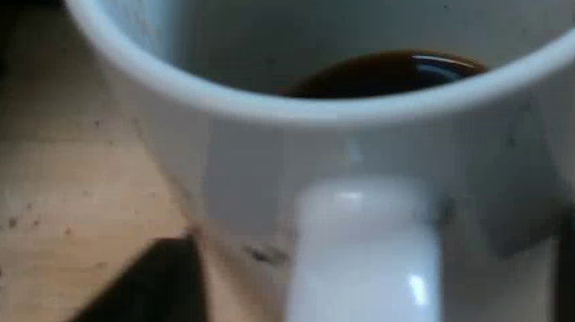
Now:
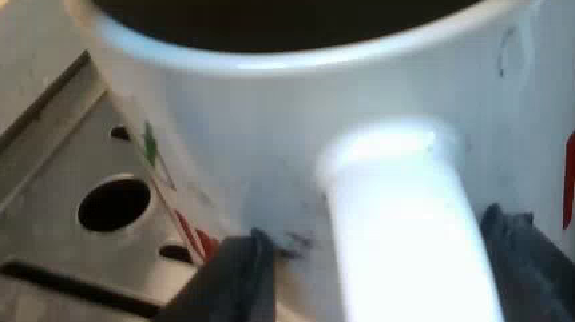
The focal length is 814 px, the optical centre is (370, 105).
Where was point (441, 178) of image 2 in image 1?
moved
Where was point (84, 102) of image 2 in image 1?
out of view
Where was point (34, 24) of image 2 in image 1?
out of view
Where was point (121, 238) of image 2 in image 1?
out of view
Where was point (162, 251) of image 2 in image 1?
out of view
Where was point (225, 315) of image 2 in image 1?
on the gripper
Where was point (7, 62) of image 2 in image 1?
out of view
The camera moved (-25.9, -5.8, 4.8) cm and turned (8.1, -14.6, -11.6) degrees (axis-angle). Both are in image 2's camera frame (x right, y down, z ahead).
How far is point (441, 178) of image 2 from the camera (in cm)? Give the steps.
Same point in image 1: it moved, so can't triangulate
Depth by eye ≈ 10.8 cm
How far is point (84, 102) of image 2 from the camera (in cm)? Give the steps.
Same point in image 1: out of view, so can't triangulate
Depth by eye ≈ 25.4 cm
